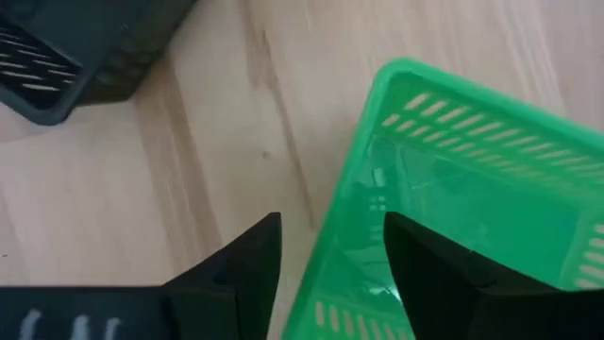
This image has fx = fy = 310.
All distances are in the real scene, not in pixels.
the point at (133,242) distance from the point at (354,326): 0.116 metres.
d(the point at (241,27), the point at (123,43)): 0.060 metres.
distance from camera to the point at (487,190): 0.152 metres.
